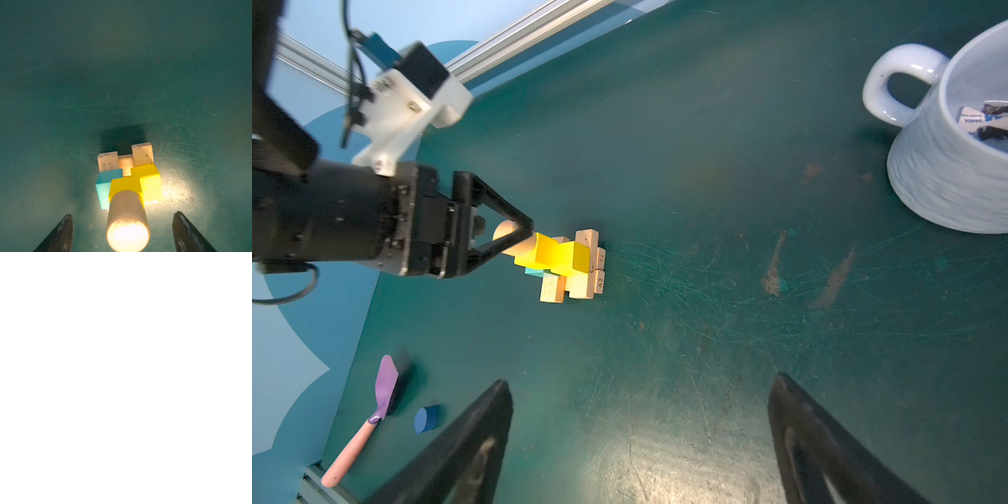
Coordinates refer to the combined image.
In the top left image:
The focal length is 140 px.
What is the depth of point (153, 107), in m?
0.187
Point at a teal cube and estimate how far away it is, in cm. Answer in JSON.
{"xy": [104, 190], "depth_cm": 15.1}
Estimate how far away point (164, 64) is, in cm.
17.6
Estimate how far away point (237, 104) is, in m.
0.185
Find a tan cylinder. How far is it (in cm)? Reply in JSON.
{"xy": [127, 218], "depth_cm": 10.4}
